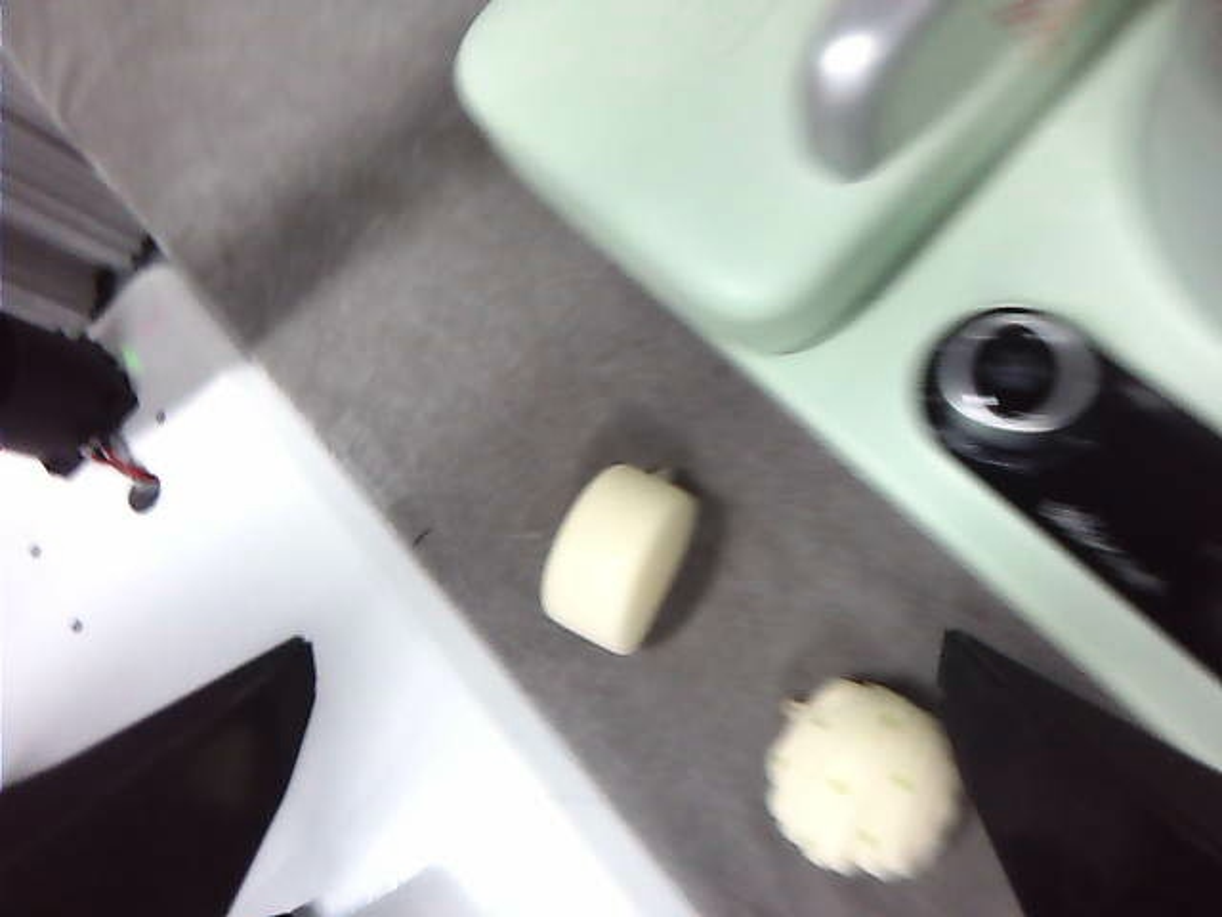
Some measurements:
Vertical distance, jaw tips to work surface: 19.0 centimetres.
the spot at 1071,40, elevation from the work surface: 7.4 centimetres.
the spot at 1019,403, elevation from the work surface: 7.6 centimetres.
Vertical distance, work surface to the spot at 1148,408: 5.8 centimetres.
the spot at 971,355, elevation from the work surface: 7.5 centimetres.
